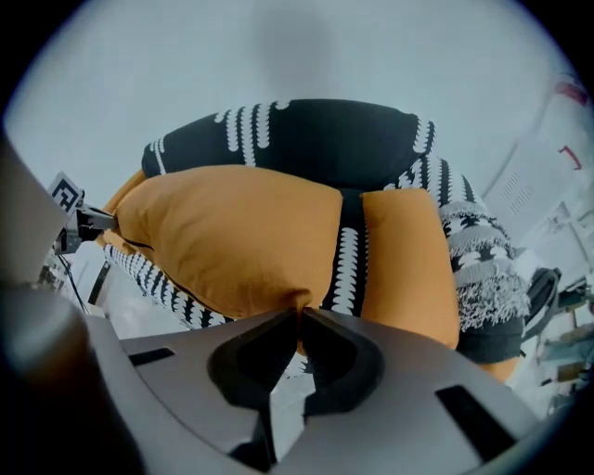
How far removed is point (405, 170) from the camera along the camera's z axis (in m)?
0.347

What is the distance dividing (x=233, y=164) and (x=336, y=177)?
0.395m

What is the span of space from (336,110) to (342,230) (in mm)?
344

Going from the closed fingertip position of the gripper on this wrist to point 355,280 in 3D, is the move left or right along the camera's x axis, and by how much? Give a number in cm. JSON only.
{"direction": "right", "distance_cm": 12.2}

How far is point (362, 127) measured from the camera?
0.319 meters

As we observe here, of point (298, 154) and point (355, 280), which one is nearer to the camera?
point (355, 280)

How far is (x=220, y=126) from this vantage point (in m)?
0.404

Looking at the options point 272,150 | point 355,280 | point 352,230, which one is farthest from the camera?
point 272,150

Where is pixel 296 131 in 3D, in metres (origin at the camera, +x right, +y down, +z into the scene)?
(-0.005, -0.328, 0.373)

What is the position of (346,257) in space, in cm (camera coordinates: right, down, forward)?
(10.7, 4.5, 29.8)

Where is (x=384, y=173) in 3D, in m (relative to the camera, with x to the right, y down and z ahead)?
(0.271, -0.199, 0.377)

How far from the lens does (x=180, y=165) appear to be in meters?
0.543

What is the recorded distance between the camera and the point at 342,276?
276mm

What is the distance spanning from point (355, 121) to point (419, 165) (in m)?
0.225

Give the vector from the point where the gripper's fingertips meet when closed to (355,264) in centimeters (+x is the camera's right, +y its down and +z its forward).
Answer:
(13.0, 0.6, 17.7)

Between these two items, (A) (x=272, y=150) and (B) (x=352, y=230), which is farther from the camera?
(A) (x=272, y=150)

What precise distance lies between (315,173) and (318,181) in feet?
0.092

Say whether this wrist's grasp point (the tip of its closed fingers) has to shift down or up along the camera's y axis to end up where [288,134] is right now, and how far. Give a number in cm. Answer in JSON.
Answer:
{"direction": "up", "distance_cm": 37.9}

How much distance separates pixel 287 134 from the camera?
15.17 inches

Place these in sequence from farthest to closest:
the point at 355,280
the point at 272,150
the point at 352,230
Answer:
1. the point at 272,150
2. the point at 352,230
3. the point at 355,280

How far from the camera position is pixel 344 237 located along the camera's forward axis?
0.328 metres

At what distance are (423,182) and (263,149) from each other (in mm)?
503

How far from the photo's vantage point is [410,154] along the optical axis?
0.315 m

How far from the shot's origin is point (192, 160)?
20.18 inches

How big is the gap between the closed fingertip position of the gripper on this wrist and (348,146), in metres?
0.443

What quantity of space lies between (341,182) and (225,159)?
451 mm

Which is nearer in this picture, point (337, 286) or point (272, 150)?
point (337, 286)
